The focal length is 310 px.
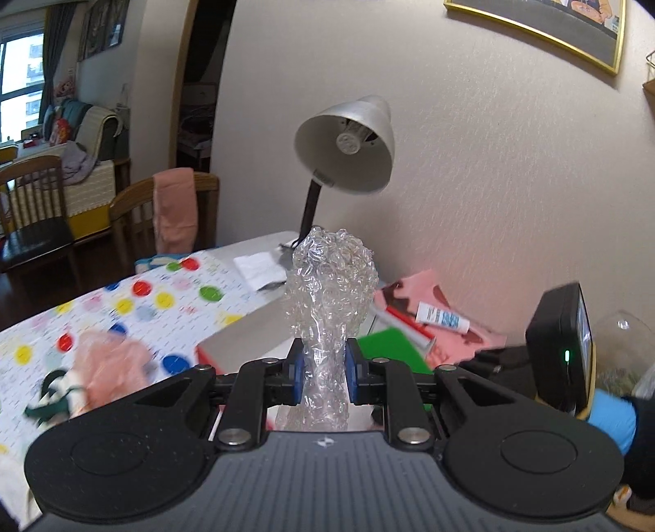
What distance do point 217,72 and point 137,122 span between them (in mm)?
2704

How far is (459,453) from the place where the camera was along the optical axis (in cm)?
5.1

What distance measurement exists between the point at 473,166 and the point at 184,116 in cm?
361.0

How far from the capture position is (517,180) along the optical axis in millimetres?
511

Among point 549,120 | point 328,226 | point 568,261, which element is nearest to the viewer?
point 549,120

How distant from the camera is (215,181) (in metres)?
1.059

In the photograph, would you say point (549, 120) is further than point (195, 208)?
No

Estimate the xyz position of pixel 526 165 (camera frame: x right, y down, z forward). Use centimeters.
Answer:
(40.1, -21.2, 48.7)

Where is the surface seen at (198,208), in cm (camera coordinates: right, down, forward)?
(-49.5, -25.3, 111.7)

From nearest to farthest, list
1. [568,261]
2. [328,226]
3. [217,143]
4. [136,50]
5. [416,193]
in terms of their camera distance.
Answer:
[568,261] → [416,193] → [328,226] → [217,143] → [136,50]

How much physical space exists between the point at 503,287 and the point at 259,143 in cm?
80.4

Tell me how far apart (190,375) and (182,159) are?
3516 millimetres

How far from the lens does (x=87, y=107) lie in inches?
67.80

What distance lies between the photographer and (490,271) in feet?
2.013

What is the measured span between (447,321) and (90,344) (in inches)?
25.58

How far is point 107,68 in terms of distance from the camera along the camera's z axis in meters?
1.534

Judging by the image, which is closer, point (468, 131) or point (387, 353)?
point (387, 353)

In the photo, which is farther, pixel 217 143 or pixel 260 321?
pixel 217 143

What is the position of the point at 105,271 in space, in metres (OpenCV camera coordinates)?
(-1.311, -0.008, 1.502)

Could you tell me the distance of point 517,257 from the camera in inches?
22.23

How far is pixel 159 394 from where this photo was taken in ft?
0.252

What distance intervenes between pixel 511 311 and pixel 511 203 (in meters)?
0.248

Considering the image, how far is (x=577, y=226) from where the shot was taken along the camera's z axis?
0.454 meters
